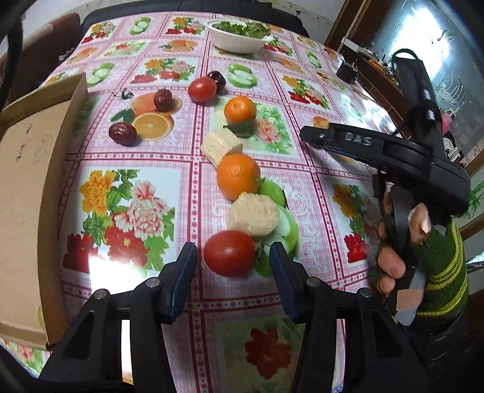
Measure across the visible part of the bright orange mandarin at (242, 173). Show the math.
True size ≈ 3.3 cm
Edges: (217, 183), (259, 167)
Size in pixels = sqrt((259 - 217)^2 + (183 - 167)^2) = 45 px
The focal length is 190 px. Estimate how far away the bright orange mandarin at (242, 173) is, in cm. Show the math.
Depth = focal length * true size / size in pixels = 190 * 3.3 / 45 = 13.9 cm
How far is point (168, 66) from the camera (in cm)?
23.0
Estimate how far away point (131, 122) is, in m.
0.167
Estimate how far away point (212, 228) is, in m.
0.137
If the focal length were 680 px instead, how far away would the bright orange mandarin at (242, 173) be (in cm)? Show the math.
Depth = focal length * true size / size in pixels = 680 * 3.3 / 45 = 49.9 cm
